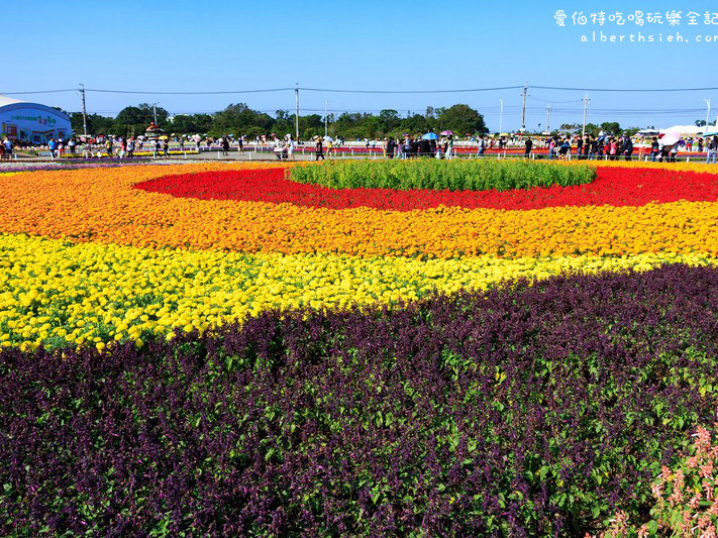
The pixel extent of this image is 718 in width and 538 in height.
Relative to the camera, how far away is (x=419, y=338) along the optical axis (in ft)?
12.7

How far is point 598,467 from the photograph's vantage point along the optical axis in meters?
2.66

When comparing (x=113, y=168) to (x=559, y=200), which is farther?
(x=113, y=168)

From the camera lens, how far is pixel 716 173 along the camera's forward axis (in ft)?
54.8

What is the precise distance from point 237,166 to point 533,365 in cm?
1820

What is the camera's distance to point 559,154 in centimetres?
2718

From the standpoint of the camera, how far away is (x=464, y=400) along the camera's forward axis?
333cm

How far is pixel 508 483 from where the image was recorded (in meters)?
2.54

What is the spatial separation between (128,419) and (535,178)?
1128 cm

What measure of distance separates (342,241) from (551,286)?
10.4 ft

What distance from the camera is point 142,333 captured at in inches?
175

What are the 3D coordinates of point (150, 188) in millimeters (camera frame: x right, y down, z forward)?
(-4813, -1870, 13637)

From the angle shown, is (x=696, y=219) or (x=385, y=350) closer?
(x=385, y=350)

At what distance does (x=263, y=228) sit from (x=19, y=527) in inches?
249

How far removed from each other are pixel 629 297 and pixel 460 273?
1.96 meters

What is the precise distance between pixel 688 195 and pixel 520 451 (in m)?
10.4

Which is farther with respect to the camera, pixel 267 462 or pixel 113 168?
pixel 113 168

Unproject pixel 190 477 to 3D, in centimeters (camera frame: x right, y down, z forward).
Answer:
(-73, 91, 255)

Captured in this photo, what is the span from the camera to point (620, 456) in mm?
2691

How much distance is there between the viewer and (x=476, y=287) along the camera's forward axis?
5.53 metres

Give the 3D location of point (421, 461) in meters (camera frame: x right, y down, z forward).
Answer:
(0.28, 0.87, 2.64)

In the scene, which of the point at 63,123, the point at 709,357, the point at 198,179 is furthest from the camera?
the point at 63,123

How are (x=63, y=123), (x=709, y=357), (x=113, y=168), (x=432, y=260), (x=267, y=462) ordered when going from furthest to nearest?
(x=63, y=123)
(x=113, y=168)
(x=432, y=260)
(x=709, y=357)
(x=267, y=462)
